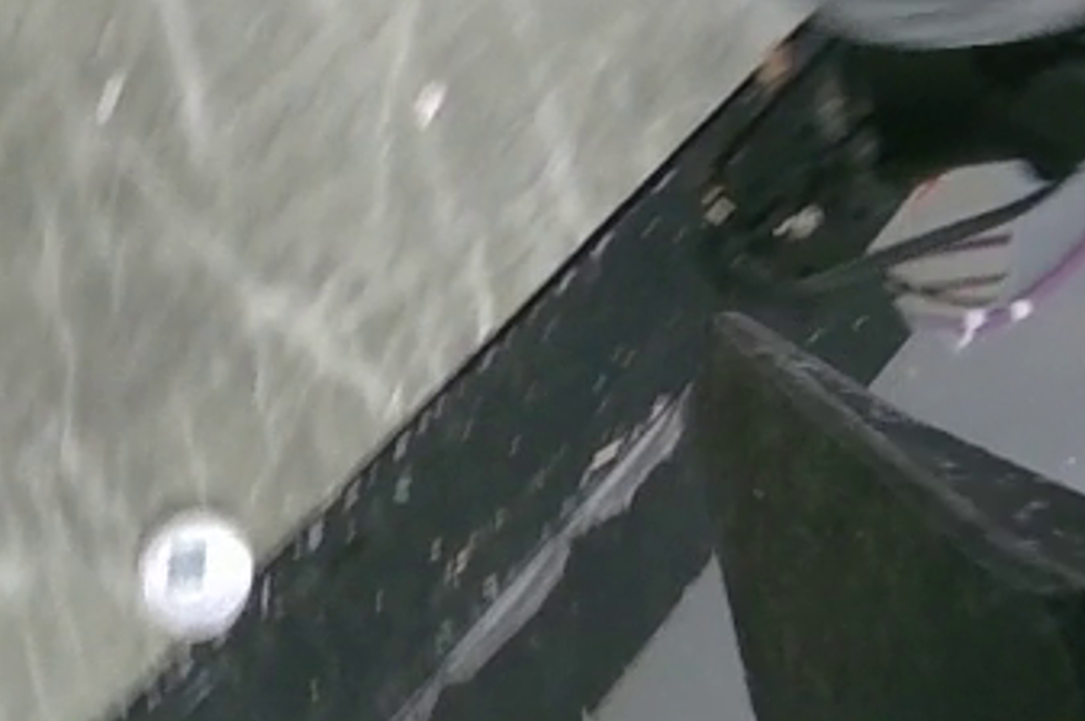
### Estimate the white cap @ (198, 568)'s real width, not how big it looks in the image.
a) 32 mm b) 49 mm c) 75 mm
a

